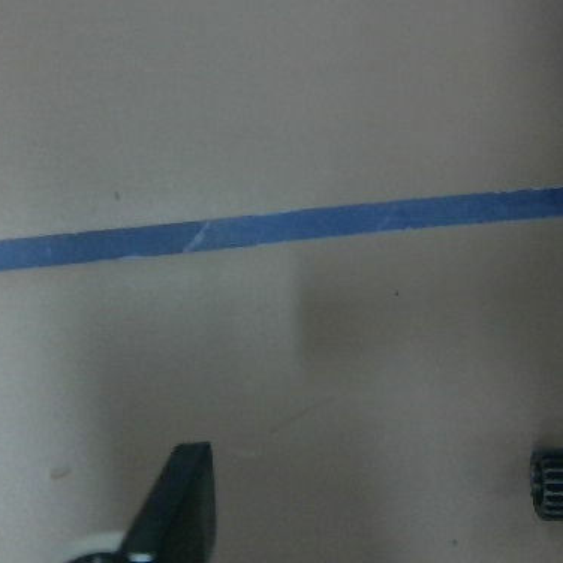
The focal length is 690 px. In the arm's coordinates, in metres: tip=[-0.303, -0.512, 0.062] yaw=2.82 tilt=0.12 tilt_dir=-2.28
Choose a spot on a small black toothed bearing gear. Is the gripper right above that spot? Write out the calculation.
Small black toothed bearing gear: pixel (557, 473)
Where the gripper would land: (396, 379)
Gap right in the image ≈ 0.050 m
Gap up in the image ≈ -0.031 m
Image right, in the arm's axes = (cos(yaw), sin(yaw)) = (cos(2.82), sin(2.82)) = (-0.949, 0.316)
Image up, in the arm's axes = (-sin(yaw), cos(yaw)) = (-0.316, -0.949)
Move = gap right × image right + gap up × image up = 0.050 × (-0.949, 0.316) + (-0.031) × (-0.316, -0.949) = (-0.038, 0.045) m
Goal = tip + move = (-0.303, -0.512) + (-0.038, 0.045) = (-0.341, -0.467) m
Length of the move = √((-0.038)² + 0.045²) = 0.059 m
Lined up (within 0.02 m)? 0.059 ≥ 0.02, so no
